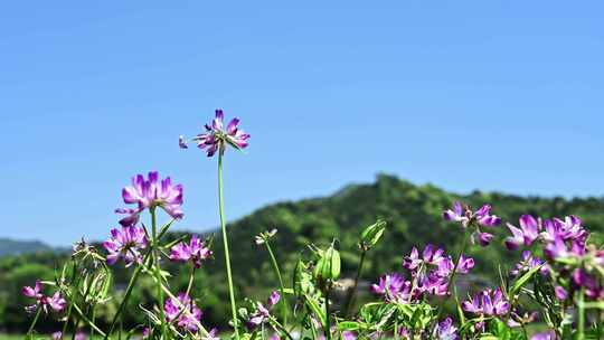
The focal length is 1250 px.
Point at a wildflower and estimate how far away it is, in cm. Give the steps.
Position in the image: (219, 135)
Opposite edges: (178, 143), (247, 133)
Size in pixels = sqrt((247 - 178)^2 + (143 - 133)^2) = 70 px
Actual size: about 2.9 cm
Distance = focal length * actual size / size in pixels = 1250 * 2.9 / 70 = 51.8 cm
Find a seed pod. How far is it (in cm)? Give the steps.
Position in the image: (328, 265)
Opposite edges: (323, 280), (332, 245)
Size in pixels = sqrt((332 - 323)^2 + (280 - 245)^2) = 36 px
Actual size: about 1.2 cm
Distance = focal length * actual size / size in pixels = 1250 * 1.2 / 36 = 41.7 cm
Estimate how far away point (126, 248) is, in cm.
48.6
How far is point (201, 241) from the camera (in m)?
0.542
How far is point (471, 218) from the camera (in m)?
0.503
